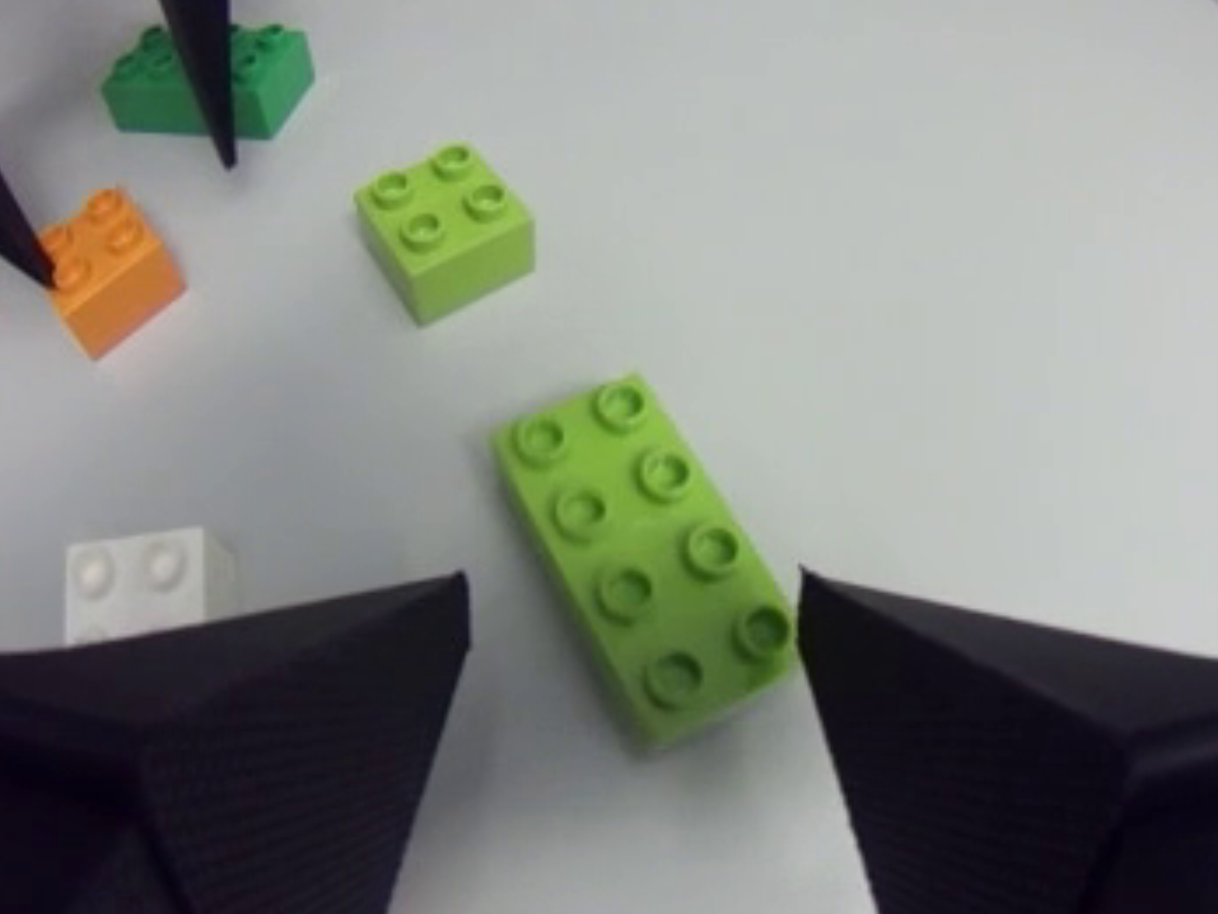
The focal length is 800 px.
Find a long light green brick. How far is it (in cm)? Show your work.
Location: (649, 558)
Opposite edges: (566, 594), (730, 508)
Span in the image = √((730 − 566)² + (594 − 508)²) = 185 px
Actual span ≈ 3.2 cm
Depth = focal length × actual span / span in the image = 800 × 3.2 / 185 = 13.8 cm
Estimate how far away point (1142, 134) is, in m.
0.257
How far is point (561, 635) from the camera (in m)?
0.144
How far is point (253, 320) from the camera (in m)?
0.175
